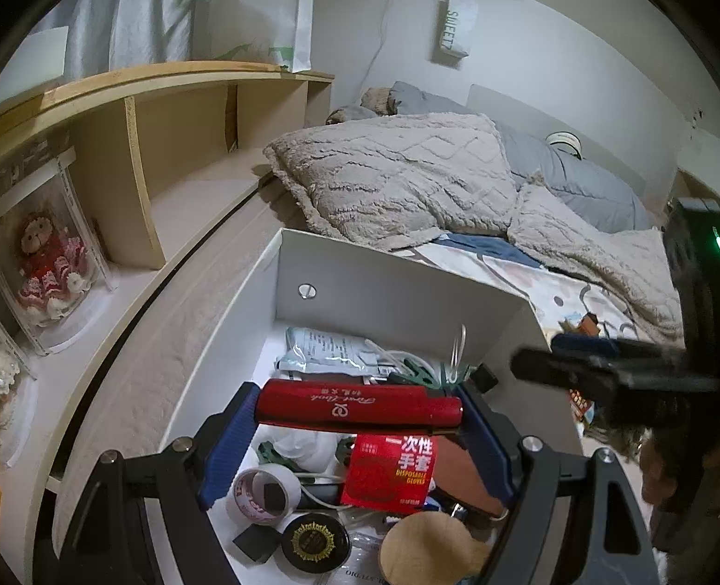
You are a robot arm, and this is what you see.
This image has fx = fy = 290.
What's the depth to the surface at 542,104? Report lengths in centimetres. Around 84.6 cm.
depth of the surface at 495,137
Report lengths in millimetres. Around 693 mm.
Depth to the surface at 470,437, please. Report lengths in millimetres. Around 90 mm.
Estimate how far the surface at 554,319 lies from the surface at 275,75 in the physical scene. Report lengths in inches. Around 30.6 in.
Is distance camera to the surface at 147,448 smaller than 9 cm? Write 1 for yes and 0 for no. 0
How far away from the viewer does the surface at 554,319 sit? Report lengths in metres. Around 0.430 m.
